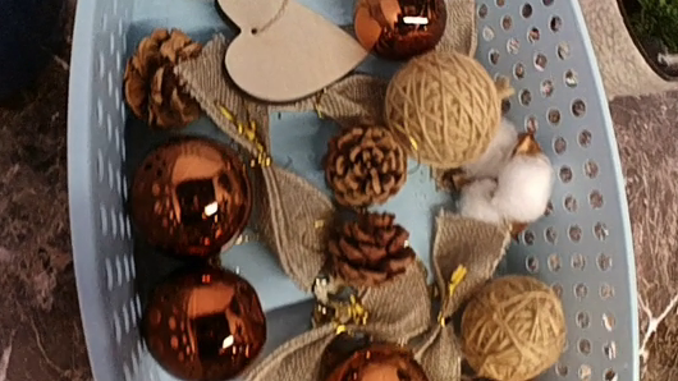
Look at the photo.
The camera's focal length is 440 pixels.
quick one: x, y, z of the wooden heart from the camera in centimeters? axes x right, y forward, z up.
(-2.8, 18.6, 5.4)
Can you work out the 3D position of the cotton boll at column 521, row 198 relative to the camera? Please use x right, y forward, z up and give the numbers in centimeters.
(7.7, 19.4, -1.1)
